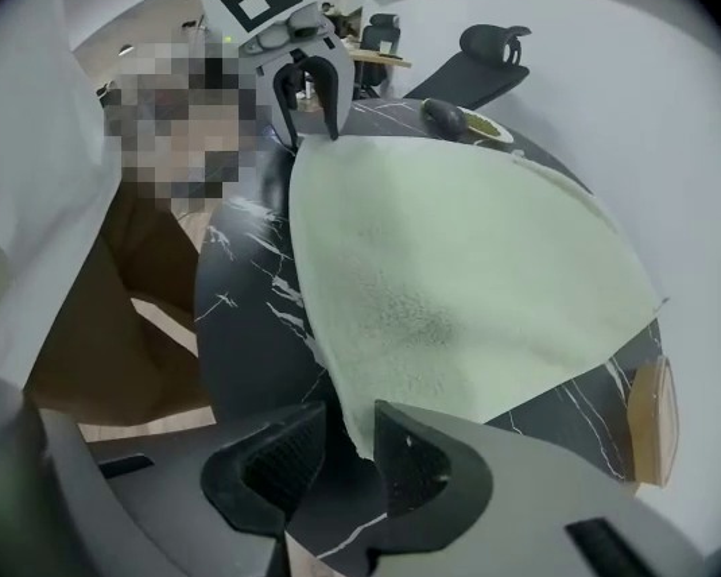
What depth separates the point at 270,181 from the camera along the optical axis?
18.4cm

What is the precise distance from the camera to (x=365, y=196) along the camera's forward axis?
0.15 meters

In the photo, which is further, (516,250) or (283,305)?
(516,250)

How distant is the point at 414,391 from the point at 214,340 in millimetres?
128

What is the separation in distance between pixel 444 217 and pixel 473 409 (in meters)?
0.14

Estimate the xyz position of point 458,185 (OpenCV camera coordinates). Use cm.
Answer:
(9.3, -9.7, 17.4)

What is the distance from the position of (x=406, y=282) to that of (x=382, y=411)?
3.05 inches

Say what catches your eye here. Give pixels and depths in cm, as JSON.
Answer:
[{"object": "towel", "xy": [448, 285], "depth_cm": 13.1}]

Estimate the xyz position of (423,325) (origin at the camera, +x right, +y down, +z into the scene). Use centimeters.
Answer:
(3.9, 2.2, 12.1)

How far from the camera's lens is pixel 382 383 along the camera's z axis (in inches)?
4.21

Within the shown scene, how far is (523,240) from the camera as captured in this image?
0.515ft

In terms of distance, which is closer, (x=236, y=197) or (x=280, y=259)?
(x=280, y=259)

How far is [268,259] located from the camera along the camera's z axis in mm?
141

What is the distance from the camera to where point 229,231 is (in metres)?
0.15

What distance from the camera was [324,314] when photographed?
4.70 inches

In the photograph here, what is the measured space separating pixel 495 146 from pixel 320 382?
1.524 feet

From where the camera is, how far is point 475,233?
15.1 centimetres

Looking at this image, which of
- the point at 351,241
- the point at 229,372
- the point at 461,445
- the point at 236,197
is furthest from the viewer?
the point at 236,197
